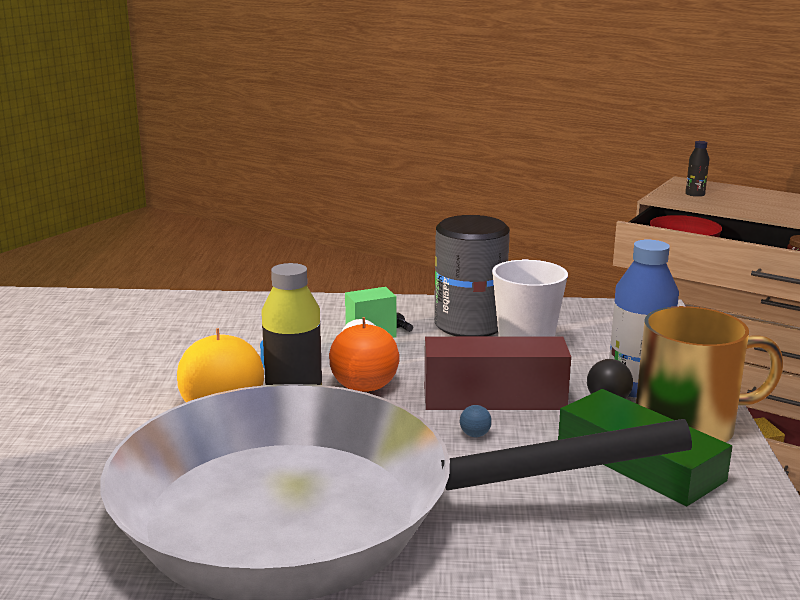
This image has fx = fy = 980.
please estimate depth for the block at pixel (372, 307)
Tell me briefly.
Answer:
Approximately 97.2 cm.
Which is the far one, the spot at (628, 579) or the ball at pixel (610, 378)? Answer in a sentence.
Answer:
The ball at pixel (610, 378) is more distant.
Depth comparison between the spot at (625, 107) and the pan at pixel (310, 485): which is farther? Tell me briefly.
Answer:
Looks like the spot at (625, 107).
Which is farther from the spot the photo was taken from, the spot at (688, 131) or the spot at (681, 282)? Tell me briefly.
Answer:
The spot at (688, 131).
